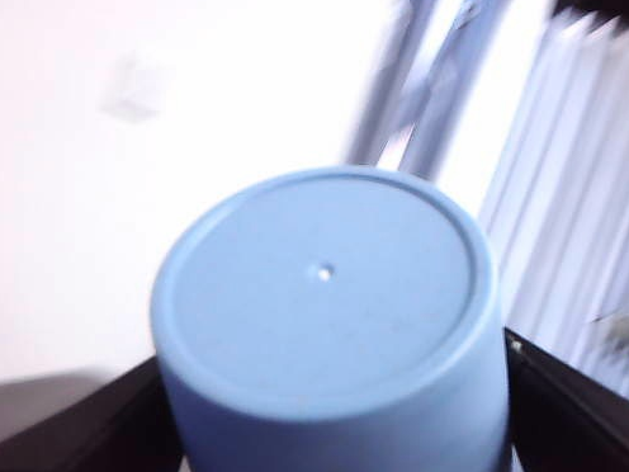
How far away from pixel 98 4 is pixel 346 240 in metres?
0.74

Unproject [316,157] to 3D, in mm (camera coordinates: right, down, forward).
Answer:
(4, -168, 1238)

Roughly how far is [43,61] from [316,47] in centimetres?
53.4

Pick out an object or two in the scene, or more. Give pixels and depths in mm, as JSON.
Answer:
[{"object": "ribbed blue cup", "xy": [326, 348], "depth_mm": 84}]

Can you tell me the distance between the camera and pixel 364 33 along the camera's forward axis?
122.4 centimetres

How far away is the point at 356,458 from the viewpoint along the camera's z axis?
7.9 centimetres

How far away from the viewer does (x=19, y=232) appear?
77.0 cm

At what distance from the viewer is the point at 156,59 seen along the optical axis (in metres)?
0.81

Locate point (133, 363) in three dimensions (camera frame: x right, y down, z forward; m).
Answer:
(-0.334, 0.237, 1.095)

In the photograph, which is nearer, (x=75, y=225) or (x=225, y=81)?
(x=75, y=225)

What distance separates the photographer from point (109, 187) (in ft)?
2.76

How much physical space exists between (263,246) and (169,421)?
0.04m

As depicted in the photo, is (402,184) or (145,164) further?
(145,164)

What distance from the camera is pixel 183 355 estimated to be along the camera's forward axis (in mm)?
86

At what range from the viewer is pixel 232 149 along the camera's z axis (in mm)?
1010

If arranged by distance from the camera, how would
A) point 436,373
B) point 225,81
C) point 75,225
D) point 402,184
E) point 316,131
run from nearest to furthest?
1. point 436,373
2. point 402,184
3. point 75,225
4. point 225,81
5. point 316,131

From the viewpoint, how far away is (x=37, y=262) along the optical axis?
81.3cm

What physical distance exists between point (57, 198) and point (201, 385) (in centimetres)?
77.7
